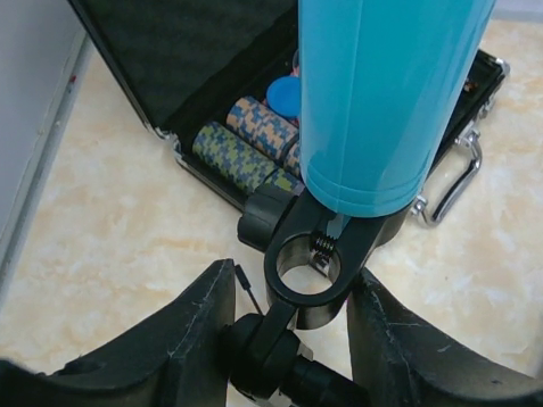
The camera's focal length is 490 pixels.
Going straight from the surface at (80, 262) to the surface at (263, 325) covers 39 cm.
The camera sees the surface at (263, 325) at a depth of 12 cm.
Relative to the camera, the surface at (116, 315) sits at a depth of 44 cm.
